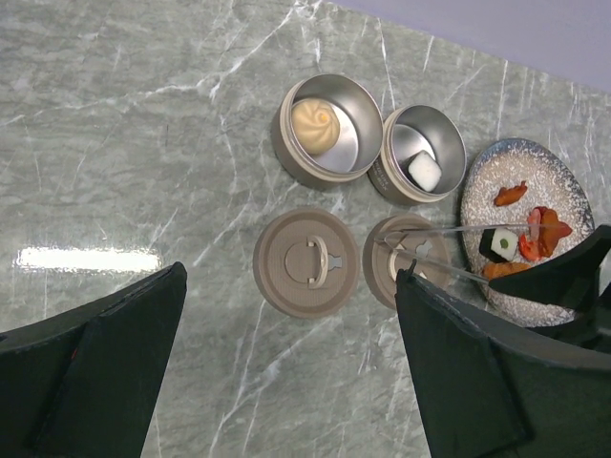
so is the dark block at (498, 243) left of the tool tip or what
Format: JSON
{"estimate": false}
How far apart sideways are the gripper tips and the beige ball, and in what direction (inches)? Format: JSON Use signs: + is right.
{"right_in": 0.6}
gripper to the white block at (425, 170): go left or go right? Format: JSON
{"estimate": "right"}
Give the along-axis distance from the fingertip plane to the beige ball. Report lengths in inches. Format: JSON
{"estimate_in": 9.9}
Would moving the gripper 4.9 inches in its pointing direction leave it still before the dark block at (498, 243)? Format: JSON
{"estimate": true}
In gripper-forward terms, how far away is the white block at (425, 170) from the tips (inches)? Format: JSON
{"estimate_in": 10.2}
